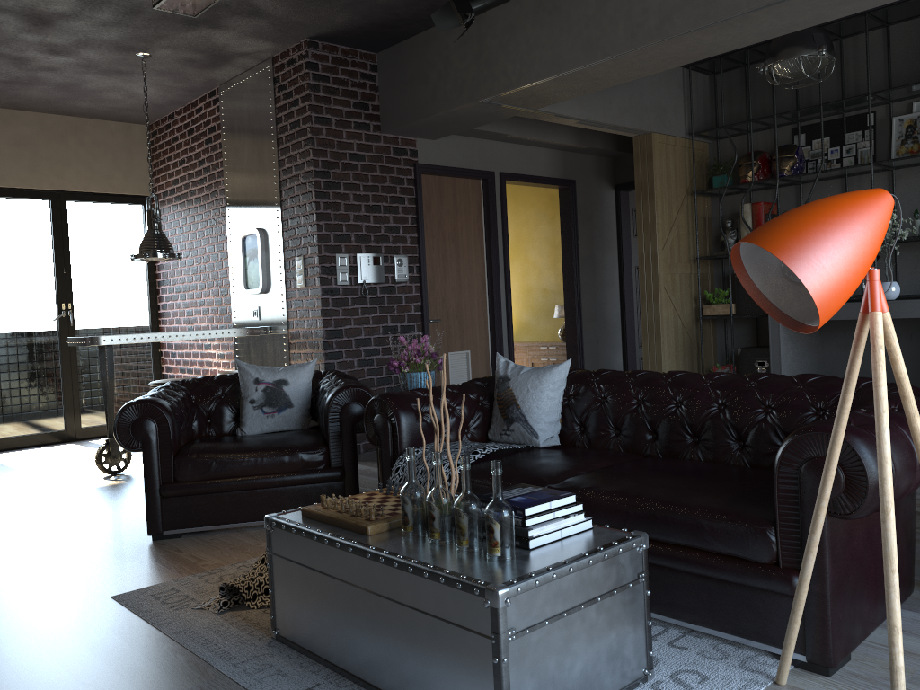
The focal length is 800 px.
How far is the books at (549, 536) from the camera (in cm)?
259.1
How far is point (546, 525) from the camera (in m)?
2.569
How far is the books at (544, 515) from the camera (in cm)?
259.0
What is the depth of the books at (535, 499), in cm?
258.9
